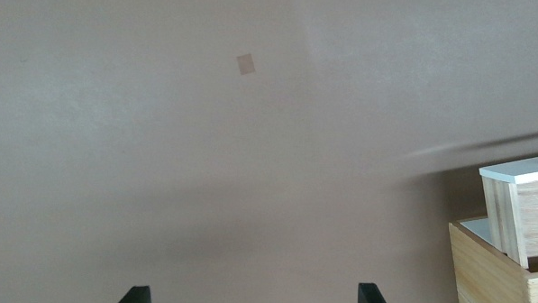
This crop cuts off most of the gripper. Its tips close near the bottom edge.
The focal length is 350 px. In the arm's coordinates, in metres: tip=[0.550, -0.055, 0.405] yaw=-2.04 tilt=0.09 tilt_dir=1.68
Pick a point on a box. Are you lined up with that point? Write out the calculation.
Box: at (526, 229)
Going straight down, the gripper lands at: (290, 163)
Error right in the image: about 0.296 m
Error up in the image: about -0.065 m
Image right, in the arm's axes = (cos(yaw), sin(yaw)) = (cos(-2.04), sin(-2.04)) = (-0.452, -0.892)
Image up, in the arm's axes = (-sin(yaw), cos(yaw)) = (0.892, -0.452)
Move = error right * image right + error up * image up = 0.296 * (-0.452, -0.892) + (-0.065) * (0.892, -0.452) = (-0.192, -0.235) m
Goal = tip + move = (0.550, -0.055) + (-0.192, -0.235) = (0.358, -0.290) m
Length of the move = sqrt((-0.192)^2 + (-0.235)^2) = 0.303 m
Lined up (within 0.02 m)? 0.303 >= 0.02, so no
